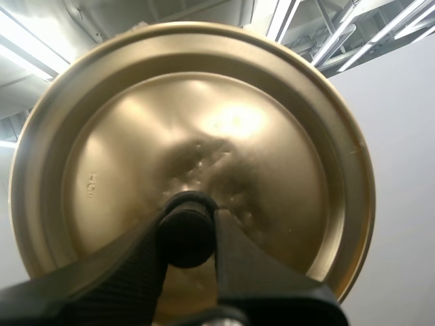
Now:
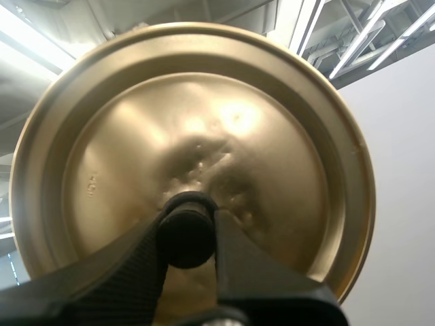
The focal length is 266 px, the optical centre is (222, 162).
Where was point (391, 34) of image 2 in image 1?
[360, 39]
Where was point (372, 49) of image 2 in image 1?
[343, 52]
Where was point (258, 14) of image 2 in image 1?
[235, 6]
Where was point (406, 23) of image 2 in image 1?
[374, 30]
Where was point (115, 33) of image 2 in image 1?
[80, 12]
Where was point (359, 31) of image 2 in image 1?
[331, 33]
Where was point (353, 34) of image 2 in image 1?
[326, 35]
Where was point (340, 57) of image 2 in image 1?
[312, 57]
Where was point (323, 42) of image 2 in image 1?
[297, 41]
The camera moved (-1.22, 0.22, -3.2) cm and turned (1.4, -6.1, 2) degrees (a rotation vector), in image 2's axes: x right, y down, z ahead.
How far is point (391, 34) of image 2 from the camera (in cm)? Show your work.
Same point in image 1: (360, 39)
Lens distortion: small
Corrected for the turn = (360, 39) rotated by (-1.4, 6.1, -2) degrees = (392, 34)
Shift in x = 392 - 391 = 1 px, too small to triangulate
Depth by eye ≈ 477.3 cm
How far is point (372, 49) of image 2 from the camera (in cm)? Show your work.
Same point in image 1: (343, 52)
Lens distortion: small
Corrected for the turn = (343, 52) rotated by (-1.4, 6.1, -2) degrees = (373, 49)
Shift in x = 373 - 372 = 1 px, too small to triangulate
Depth by eye ≈ 490.4 cm
